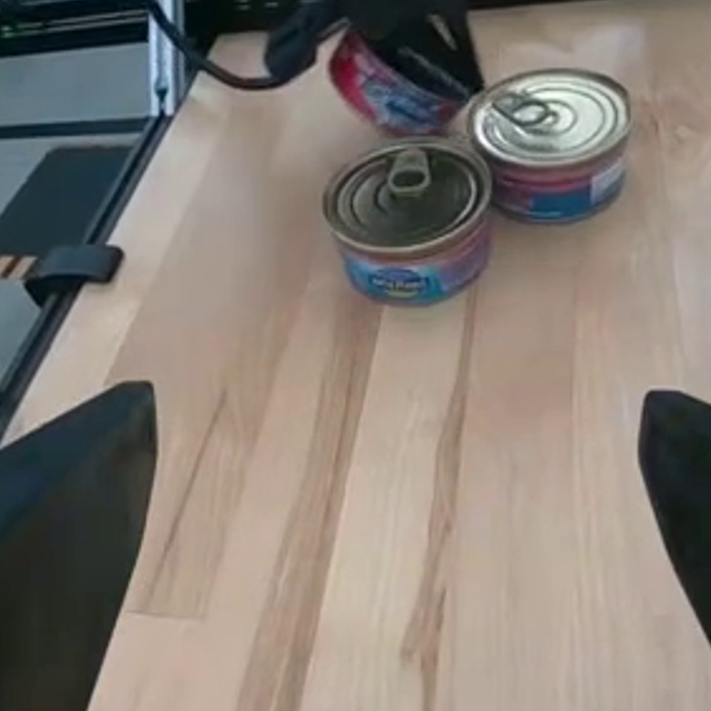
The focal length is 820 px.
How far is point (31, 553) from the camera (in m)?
0.070
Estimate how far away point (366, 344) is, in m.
0.403
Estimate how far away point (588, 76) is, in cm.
44.5
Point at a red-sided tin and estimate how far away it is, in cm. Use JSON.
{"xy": [397, 102], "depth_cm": 47.4}
